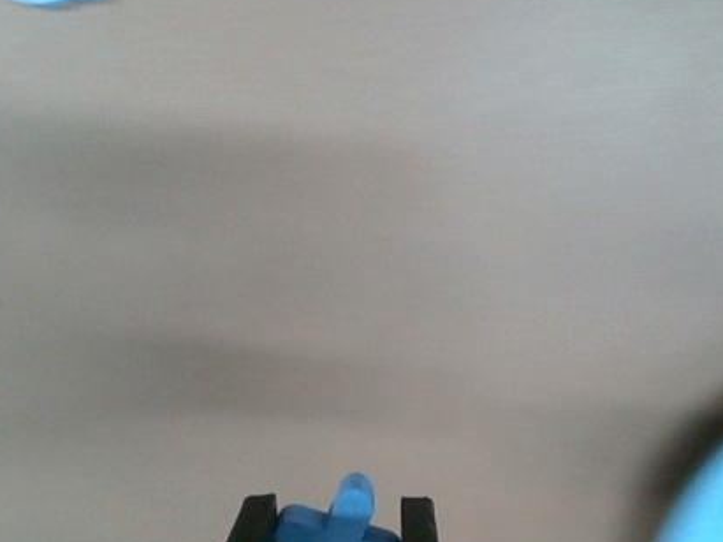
At what distance from the camera does point (182, 405) appear? (Unit: inches) No need to be exact. Just the number.
11
What depth does the camera see point (57, 21) at? (Unit: inches) No need to be exact. Just the number.
10
What's the camera's distance to point (649, 224)? (Unit: inches) No need to be exact. Just the number.
10
What's the depth of point (706, 472) in this frame? (Unit: inches) No need to be exact. Just the number.
10
Camera-to-point (498, 173) range? (Unit: inches) No need to be exact. Just the number.
10
Distance of point (706, 472) relative to point (528, 88)? (Unit: inches) No need to be exact. Just the number.
6
In the actual world, point (57, 21) is how far from point (649, 224)? (Unit: inches) No need to be exact. Just the number.
9
